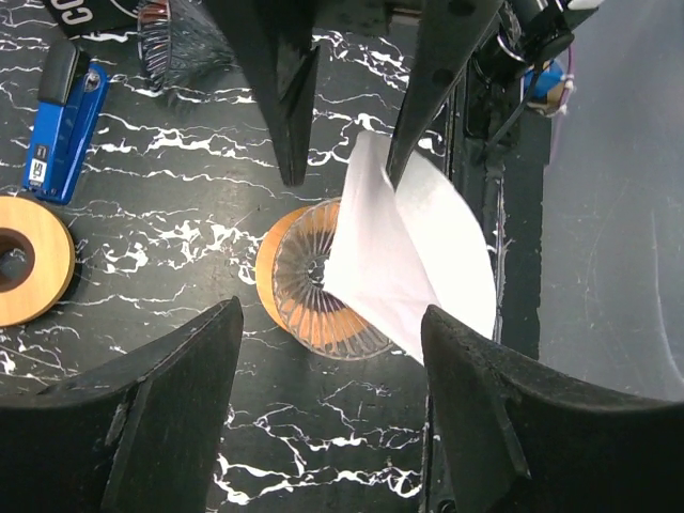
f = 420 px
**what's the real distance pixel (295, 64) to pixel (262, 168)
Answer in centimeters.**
28.8

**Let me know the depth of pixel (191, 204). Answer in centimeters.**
43.9

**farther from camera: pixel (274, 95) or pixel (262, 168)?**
pixel (262, 168)

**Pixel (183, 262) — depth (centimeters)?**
42.9

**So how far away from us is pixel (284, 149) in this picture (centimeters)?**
19.2

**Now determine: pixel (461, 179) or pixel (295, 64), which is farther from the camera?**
pixel (461, 179)

